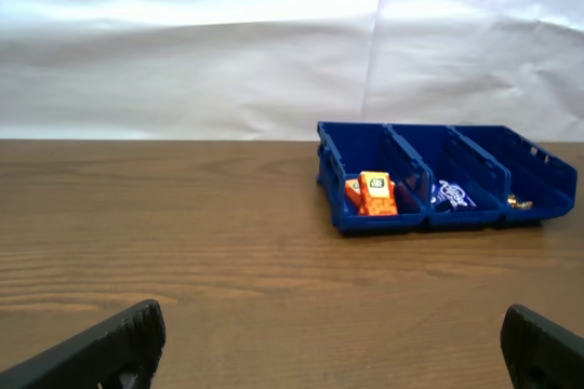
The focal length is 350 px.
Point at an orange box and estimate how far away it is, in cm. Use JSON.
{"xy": [377, 187], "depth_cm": 41.3}
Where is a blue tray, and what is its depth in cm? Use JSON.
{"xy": [480, 157], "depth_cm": 44.0}
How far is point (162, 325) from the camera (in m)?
0.10
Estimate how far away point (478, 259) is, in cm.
39.1
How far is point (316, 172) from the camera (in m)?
0.54
